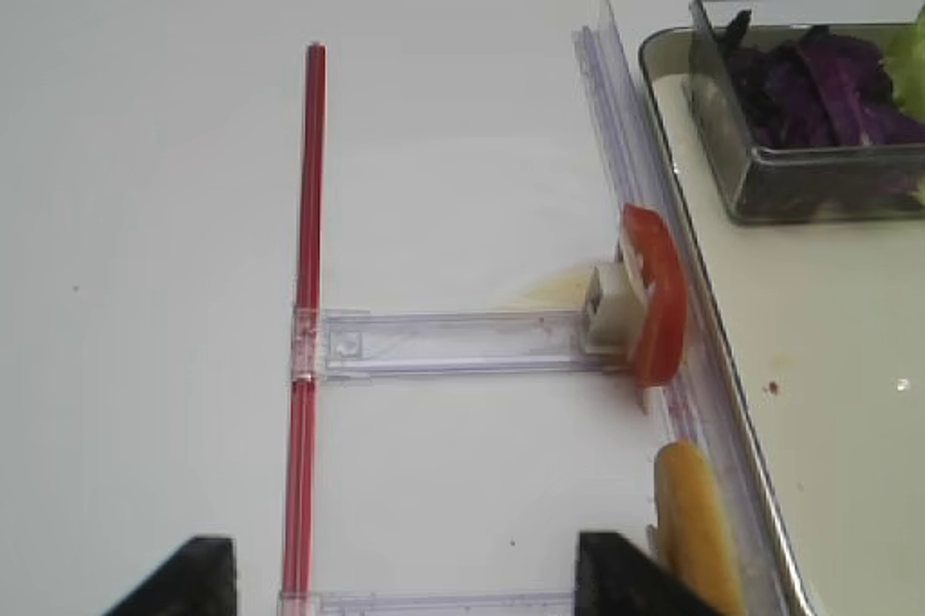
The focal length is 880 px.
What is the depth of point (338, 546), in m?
0.36
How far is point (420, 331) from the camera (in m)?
0.42
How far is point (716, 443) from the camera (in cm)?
38.1
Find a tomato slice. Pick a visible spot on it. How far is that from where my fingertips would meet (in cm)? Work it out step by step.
Where the fingertips would meet: pixel (408, 595), depth ≈ 12.1 cm
Tomato slice: pixel (658, 351), depth ≈ 35.8 cm
Ahead = object depth - fingertip depth = 35.8 - 12.1 = 23.7 cm
Right of the fingertips ≈ 10.3 cm
Down from the fingertips ≈ -4.4 cm
Total distance = √(ahead² + right² + down²) = √(23.7² + 10.3² + (-4.4)²) = 26.2 cm
